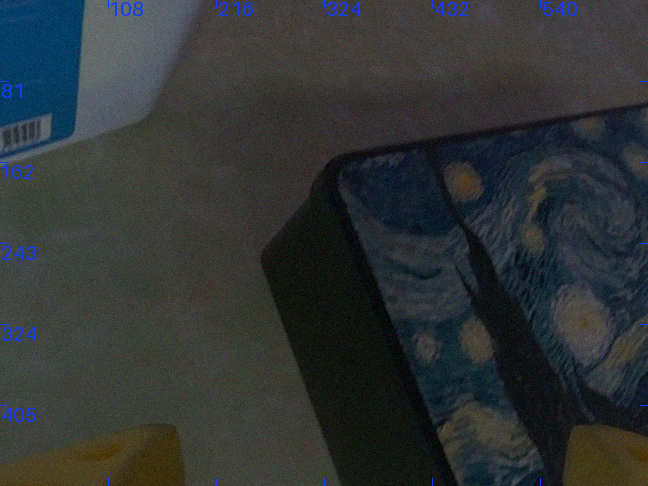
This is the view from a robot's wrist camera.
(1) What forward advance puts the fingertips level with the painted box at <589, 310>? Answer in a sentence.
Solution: The forward distance from the fingertips along the gripper's axis to the painted box at <589, 310> is 124 millimetres.
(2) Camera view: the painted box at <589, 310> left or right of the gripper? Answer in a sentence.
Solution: In this image, the painted box at <589, 310> sits on the gripper's right.
